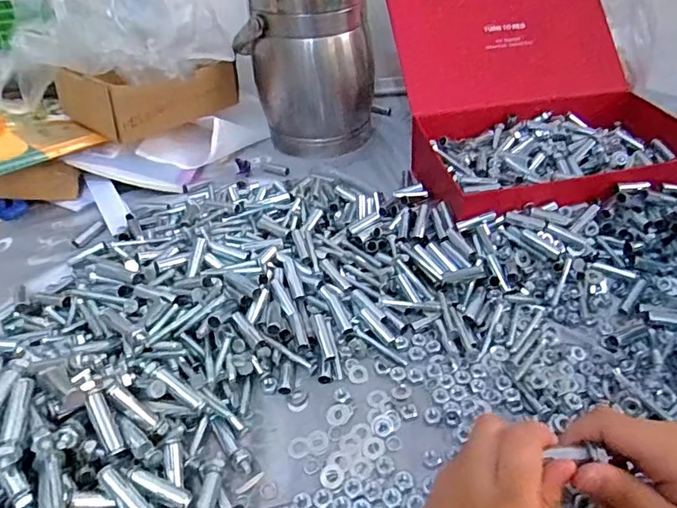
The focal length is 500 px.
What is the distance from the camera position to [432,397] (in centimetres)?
39.3

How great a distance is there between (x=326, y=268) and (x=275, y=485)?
0.20 meters

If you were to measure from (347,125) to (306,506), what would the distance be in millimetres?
495

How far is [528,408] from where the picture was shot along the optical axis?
376mm

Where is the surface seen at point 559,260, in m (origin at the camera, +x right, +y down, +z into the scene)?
(0.212, 0.006, 0.464)

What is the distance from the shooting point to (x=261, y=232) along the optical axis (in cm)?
52.5

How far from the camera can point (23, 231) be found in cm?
61.3

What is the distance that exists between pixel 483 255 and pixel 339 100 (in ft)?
1.05

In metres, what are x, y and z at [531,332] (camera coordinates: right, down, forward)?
(0.169, 0.068, 0.426)

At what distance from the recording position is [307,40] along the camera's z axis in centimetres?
62.4

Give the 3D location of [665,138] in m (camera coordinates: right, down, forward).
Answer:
(0.403, -0.142, 0.580)

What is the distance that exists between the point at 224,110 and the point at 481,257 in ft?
1.46

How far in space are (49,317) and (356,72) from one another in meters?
0.45

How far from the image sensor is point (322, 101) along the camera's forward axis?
2.196 ft

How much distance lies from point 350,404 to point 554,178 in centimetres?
32.2

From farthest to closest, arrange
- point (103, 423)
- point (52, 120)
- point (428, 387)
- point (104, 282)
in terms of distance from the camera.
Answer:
point (52, 120) > point (104, 282) > point (428, 387) > point (103, 423)

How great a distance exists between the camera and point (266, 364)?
0.43 m

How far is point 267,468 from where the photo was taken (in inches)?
14.35

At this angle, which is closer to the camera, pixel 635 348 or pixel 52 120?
pixel 635 348

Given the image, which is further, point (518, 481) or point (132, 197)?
point (132, 197)

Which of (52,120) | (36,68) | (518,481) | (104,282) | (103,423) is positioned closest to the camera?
(518,481)

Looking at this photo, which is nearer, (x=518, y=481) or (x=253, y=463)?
(x=518, y=481)

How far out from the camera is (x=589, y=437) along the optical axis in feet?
0.86
